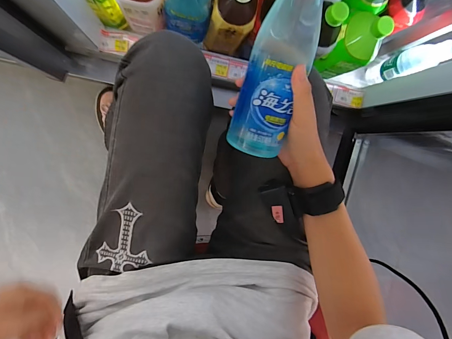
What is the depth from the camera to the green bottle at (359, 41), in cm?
55.5
